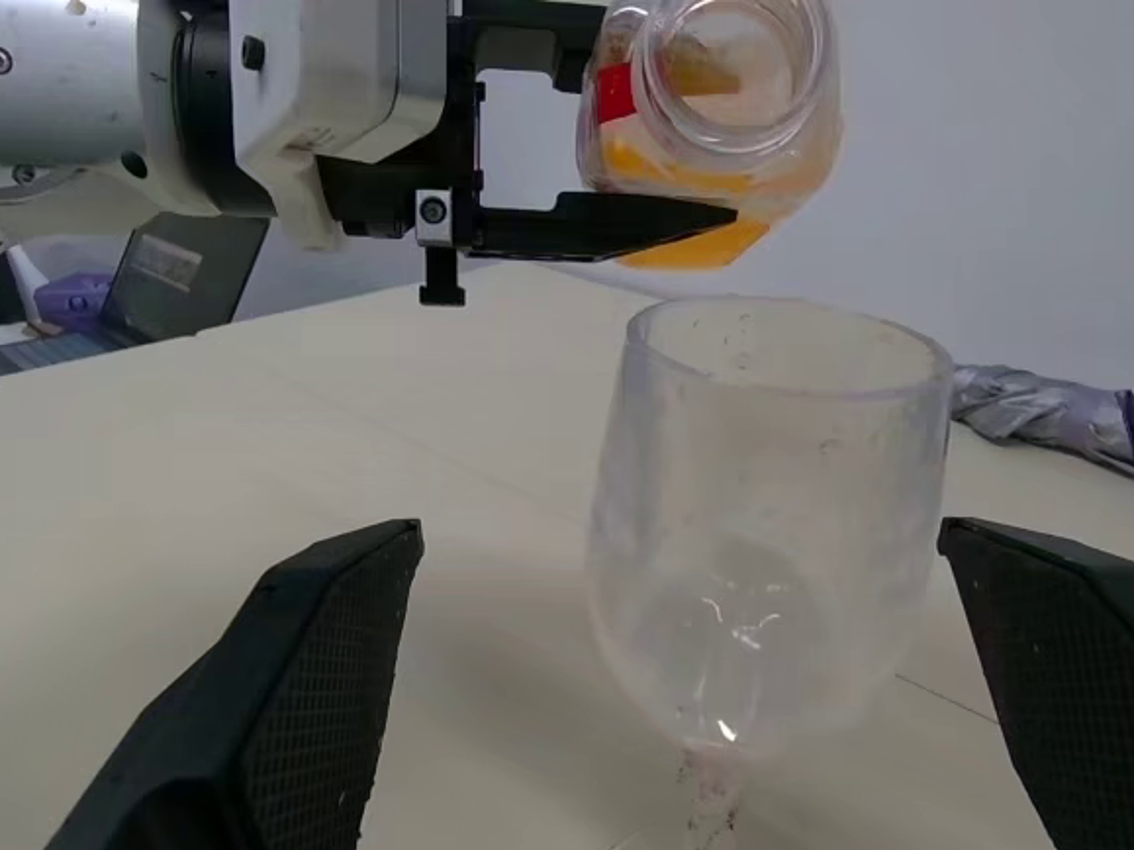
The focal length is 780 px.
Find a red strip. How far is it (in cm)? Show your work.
Pixel: (615, 98)
Edges: (609, 67), (616, 117)
Span in pixels = √((616 − 609)² + (117 − 67)²) = 50 px
Physical span ≈ 1.2 cm
Depth = focal length × physical span / span in pixels = 780 × 1.2 / 50 = 18.7 cm
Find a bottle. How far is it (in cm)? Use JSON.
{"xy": [719, 145], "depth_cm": 18.1}
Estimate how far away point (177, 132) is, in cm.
19.1
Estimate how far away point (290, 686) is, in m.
0.07
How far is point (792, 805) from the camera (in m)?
0.26
